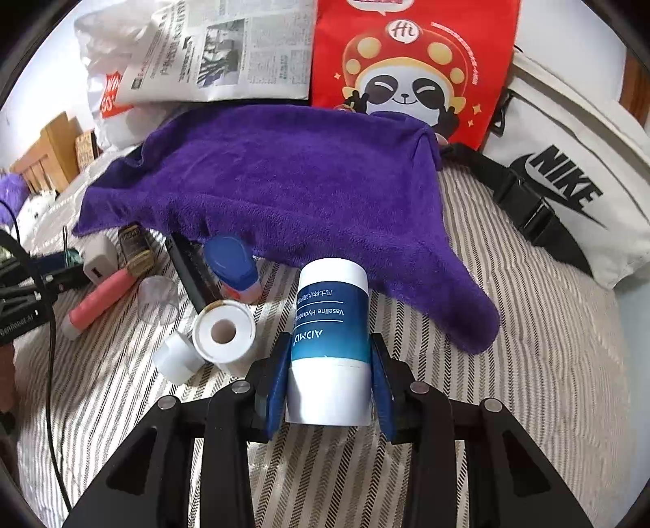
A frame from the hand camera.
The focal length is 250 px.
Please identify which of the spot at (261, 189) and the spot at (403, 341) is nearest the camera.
The spot at (403, 341)
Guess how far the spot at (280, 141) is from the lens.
Roughly 25.2 cm
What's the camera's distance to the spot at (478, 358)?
Roughly 12.4 cm
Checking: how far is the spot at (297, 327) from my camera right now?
Roughly 10.1 cm
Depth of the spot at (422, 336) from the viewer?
Roughly 13.0 cm
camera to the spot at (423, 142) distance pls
Roughly 21.2 cm
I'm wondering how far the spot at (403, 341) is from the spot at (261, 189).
Roughly 16.1 cm
